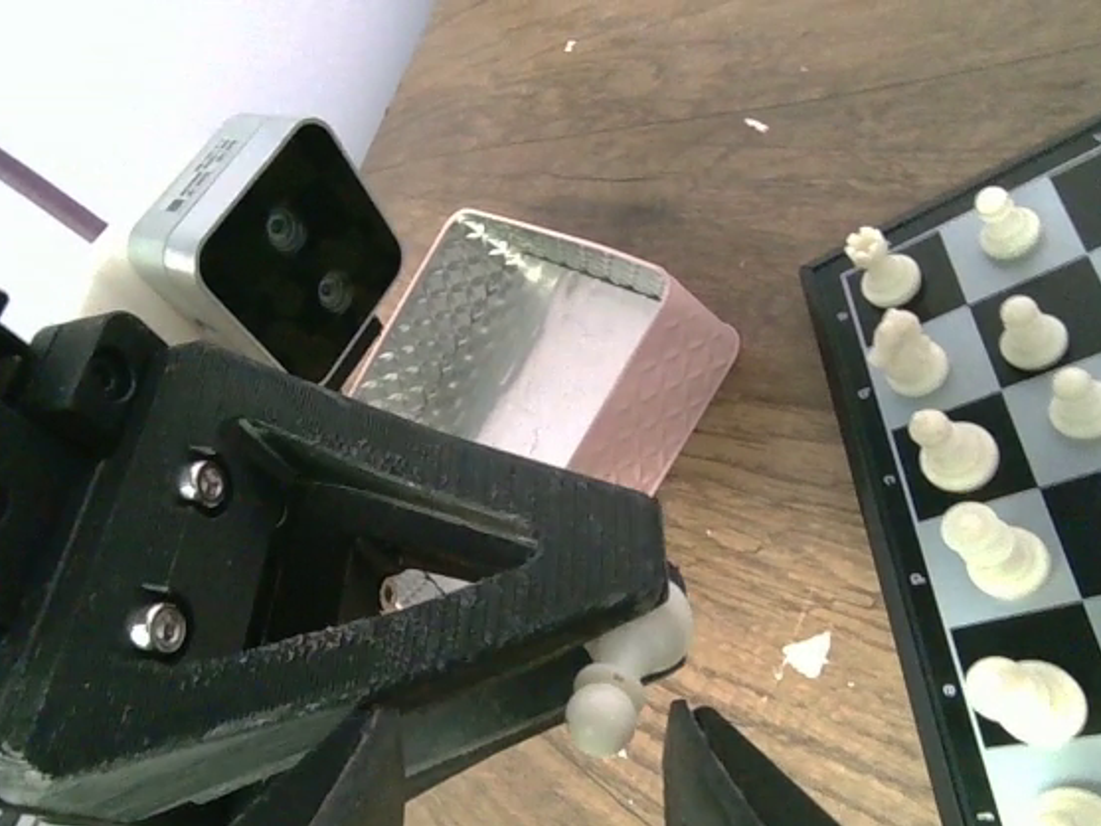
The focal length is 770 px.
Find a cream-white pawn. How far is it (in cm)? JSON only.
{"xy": [955, 449], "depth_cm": 20.8}
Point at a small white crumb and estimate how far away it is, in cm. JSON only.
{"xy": [807, 657], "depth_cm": 25.1}
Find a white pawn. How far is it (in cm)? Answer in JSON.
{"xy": [890, 281], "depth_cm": 24.7}
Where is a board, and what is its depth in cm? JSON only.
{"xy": [1088, 182], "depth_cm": 22.3}
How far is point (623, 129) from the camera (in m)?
0.409
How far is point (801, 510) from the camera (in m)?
0.270
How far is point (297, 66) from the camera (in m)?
0.646
